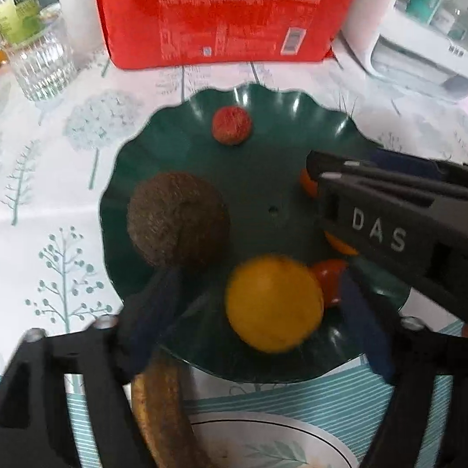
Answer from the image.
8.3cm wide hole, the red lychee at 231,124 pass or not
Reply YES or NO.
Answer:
YES.
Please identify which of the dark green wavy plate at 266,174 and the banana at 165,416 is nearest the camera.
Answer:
The banana.
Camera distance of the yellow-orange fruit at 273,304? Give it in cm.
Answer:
12.7cm.
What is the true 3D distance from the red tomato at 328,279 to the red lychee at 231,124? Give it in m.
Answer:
0.138m.
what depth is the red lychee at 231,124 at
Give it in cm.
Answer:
21.1cm.
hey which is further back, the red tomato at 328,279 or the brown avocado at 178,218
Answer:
The red tomato.
